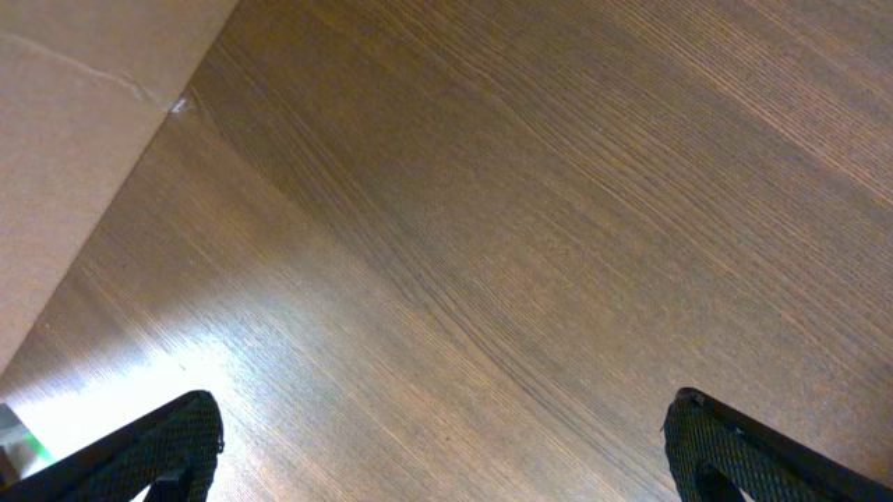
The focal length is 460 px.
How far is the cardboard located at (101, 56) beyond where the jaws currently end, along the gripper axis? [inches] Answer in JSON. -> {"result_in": 12.7}
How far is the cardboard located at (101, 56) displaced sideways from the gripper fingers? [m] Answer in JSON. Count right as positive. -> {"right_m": -0.281}
